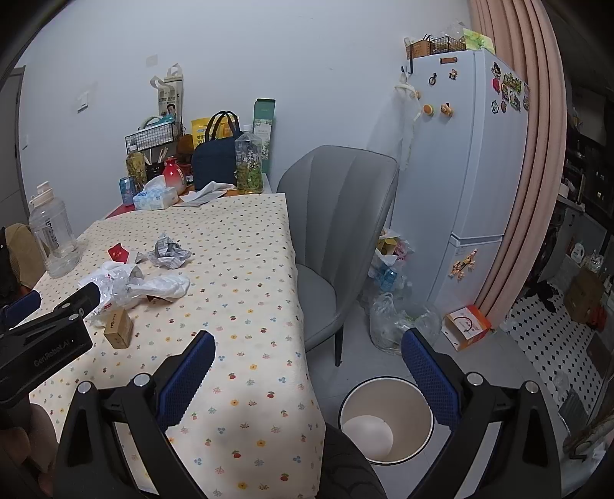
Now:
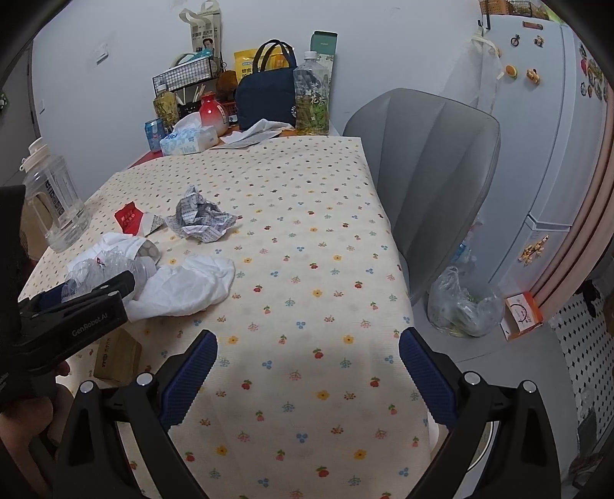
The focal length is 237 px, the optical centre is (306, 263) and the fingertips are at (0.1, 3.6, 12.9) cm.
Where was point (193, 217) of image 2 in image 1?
[165, 252]
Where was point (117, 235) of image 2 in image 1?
[114, 263]
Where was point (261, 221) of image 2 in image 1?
[207, 256]
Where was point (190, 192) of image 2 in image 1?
[163, 236]
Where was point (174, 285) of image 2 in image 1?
[156, 285]
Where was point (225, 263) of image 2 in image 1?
[184, 278]
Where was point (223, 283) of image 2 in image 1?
[183, 287]
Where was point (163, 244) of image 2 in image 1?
[144, 271]
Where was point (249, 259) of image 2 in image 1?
[198, 276]
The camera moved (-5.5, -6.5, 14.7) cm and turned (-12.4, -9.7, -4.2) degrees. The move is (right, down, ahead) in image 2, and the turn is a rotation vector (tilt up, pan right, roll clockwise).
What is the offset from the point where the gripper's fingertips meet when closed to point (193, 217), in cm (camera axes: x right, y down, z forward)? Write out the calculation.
Match in image 1: (165, 252)
Lens distortion: noticeable, but triangulation still works here
With the camera's turn undone = (165, 252) rotated by (12.4, 9.7, 4.2) degrees = (214, 194)
Parallax in y = 194 − 217 = -23 px
Pixels from centre = 194 − 263 = -69 px
Depth = (focal length × move down − pixels from centre × move ahead) ÷ parallax = (237 × (-6.5) − (-69) × 14.7) ÷ (-23) = (-1540.5 − (-1014.3)) ÷ (-23) = -526.2 ÷ (-23) = 22.9 cm
Right of the camera ≈ -12.1 cm
Down from the camera ≈ -4.9 cm
Offset = (right, down, depth) − fingertips = (-12.1, -4.9, 22.9) − (0.1, 3.6, 12.9) = (-12.2, -8.5, 10.0) cm
If I closed now, would that point be between the fingertips? no
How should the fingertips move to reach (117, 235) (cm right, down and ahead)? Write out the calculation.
Match in image 1: (114, 263)
Lens distortion: too large to triangulate
Depth ≈ 21.6 cm
Right of the camera ≈ -22.9 cm
Down from the camera ≈ -3.4 cm
Offset = (right, down, depth) − fingertips = (-22.9, -3.4, 21.6) − (0.1, 3.6, 12.9) = (-23.0, -7.0, 8.7) cm
If I closed now, would that point be between the fingertips? no
